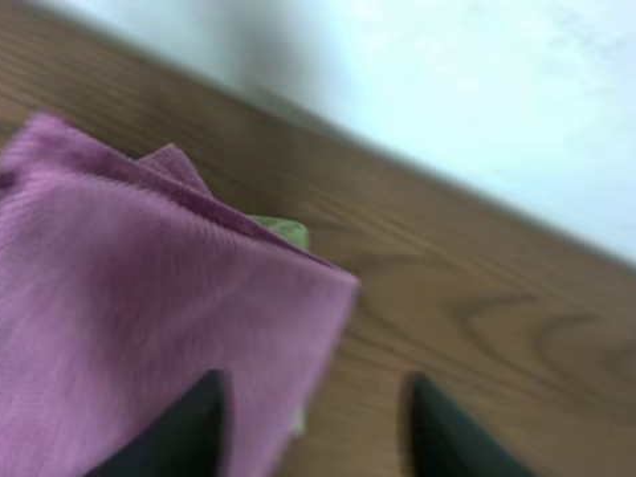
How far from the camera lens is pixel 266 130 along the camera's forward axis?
31.6 cm

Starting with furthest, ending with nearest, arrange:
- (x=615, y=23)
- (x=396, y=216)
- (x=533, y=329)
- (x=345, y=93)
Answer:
(x=533, y=329), (x=396, y=216), (x=345, y=93), (x=615, y=23)

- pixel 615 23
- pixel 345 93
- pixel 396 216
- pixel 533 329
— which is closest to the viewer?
pixel 615 23

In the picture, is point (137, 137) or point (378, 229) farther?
point (378, 229)

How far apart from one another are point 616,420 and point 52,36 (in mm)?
571

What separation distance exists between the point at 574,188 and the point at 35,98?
430 mm

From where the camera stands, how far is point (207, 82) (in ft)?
1.00

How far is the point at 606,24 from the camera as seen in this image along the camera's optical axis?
249 millimetres

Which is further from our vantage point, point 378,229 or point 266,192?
point 378,229

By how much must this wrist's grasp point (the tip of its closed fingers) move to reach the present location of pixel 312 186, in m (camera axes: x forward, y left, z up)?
(0.228, 0.002, 0.073)

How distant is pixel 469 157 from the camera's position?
0.37 metres

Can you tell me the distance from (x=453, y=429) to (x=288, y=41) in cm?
27.4

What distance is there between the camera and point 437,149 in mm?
363

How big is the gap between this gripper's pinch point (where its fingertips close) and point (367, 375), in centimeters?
23.1

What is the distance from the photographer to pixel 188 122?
0.29m

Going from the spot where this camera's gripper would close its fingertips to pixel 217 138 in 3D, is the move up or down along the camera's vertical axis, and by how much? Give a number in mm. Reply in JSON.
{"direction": "up", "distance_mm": 104}

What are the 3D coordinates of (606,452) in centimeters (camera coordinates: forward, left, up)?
(40.4, -27.1, -20.2)

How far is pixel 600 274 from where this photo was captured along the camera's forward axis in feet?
1.48

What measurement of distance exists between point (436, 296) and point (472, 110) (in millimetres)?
147

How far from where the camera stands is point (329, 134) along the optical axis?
34.0cm

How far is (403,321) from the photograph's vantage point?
0.34 m

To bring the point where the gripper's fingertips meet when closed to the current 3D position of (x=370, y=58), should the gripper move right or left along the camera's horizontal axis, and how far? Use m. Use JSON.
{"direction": "right", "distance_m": 0.038}

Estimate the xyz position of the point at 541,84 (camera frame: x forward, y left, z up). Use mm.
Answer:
(293, -152, 105)

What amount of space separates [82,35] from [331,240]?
215 millimetres

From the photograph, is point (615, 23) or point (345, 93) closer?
point (615, 23)

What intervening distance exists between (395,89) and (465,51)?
0.178ft

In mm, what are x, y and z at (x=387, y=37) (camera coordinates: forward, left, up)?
(275, -44, 128)
